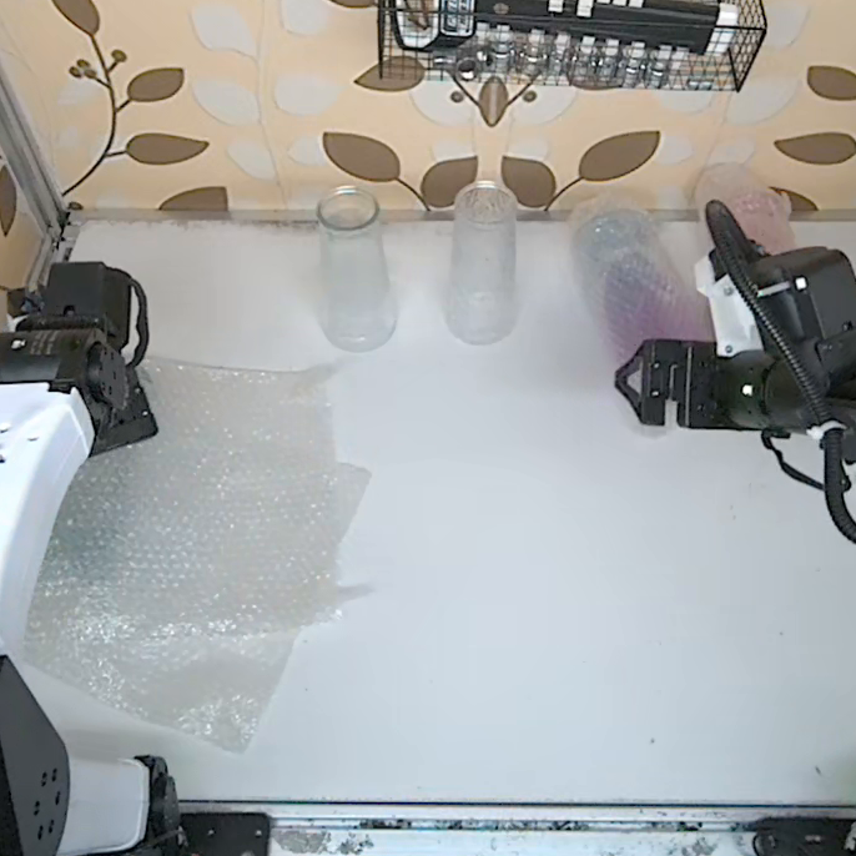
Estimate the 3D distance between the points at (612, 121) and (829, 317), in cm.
62.3
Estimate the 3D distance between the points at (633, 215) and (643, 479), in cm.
31.7
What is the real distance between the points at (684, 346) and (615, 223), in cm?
42.2
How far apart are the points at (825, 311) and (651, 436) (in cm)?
44.3
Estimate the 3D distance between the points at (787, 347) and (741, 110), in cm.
65.4
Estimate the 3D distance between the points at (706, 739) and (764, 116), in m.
0.721
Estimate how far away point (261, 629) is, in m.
0.870
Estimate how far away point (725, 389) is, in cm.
67.7
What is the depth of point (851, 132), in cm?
116.4
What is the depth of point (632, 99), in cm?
113.6
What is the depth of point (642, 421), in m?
0.701
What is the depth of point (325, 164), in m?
1.204
